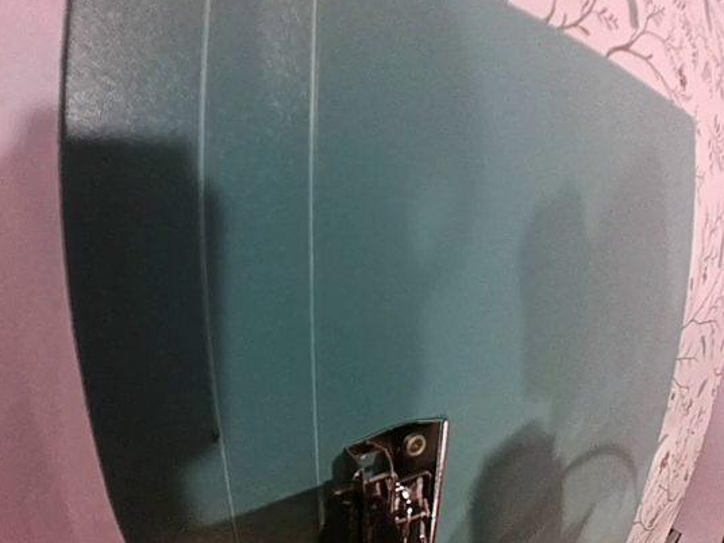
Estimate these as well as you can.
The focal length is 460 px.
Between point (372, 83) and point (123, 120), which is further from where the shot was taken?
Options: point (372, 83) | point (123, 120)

point (372, 83)

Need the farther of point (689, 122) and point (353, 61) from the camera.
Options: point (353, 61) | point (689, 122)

point (689, 122)

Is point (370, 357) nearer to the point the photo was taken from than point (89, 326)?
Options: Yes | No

No

